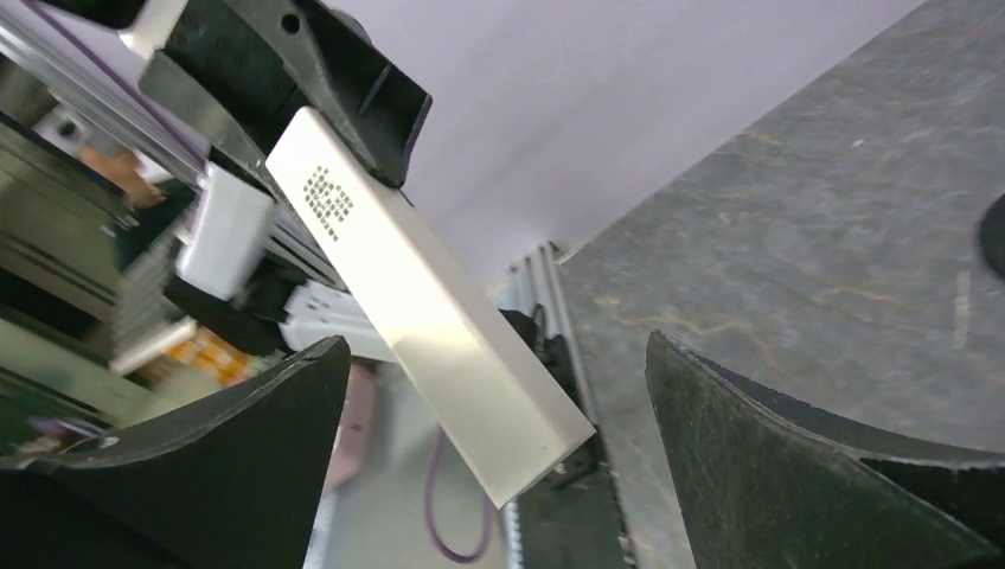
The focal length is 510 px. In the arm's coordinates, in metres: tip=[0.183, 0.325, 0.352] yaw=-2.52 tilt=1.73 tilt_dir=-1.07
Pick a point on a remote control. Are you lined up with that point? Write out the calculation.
Remote control: pixel (427, 308)
Where the gripper would land if lowered vertically: (495, 344)
Offset right in the image ≈ -0.013 m
Offset up in the image ≈ 0.009 m
Image right, in the arm's axes = (cos(yaw), sin(yaw)) = (cos(-2.52), sin(-2.52)) = (-0.813, -0.582)
Image up, in the arm's axes = (-sin(yaw), cos(yaw)) = (0.582, -0.813)
Move = offset right * image right + offset up * image up = -0.013 * (-0.813, -0.582) + 0.009 * (0.582, -0.813) = (0.016, 0.000) m
New position = tip + move = (0.183, 0.325) + (0.016, 0.000) = (0.199, 0.325) m
Distance to move = sqrt(0.016^2 + 0.000^2) = 0.016 m
Lined up (within 0.02 m)? 0.016 < 0.02, so yes
